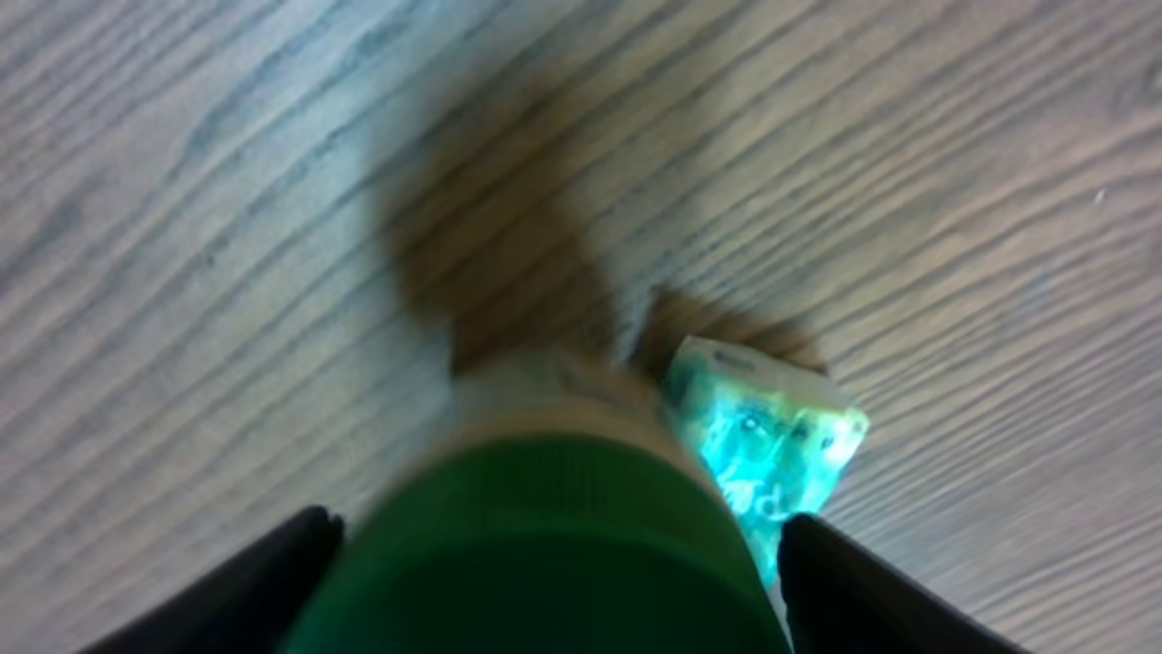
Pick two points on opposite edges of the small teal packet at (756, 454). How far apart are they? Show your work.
Real size ≈ 5.2 cm
Edges: (667, 397), (826, 499)
Apparent size = √((826 - 667)² + (499 - 397)²) = 189 px
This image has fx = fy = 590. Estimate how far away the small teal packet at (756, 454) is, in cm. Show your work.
Distance = focal length · real size / apparent size = 590 · 5.2 / 189 = 16.2 cm
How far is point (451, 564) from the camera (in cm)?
7.5
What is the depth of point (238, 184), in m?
0.14
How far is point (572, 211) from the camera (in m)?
0.15
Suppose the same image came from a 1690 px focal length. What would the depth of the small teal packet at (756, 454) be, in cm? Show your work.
Distance = focal length · real size / apparent size = 1690 · 5.2 / 189 = 46.5 cm
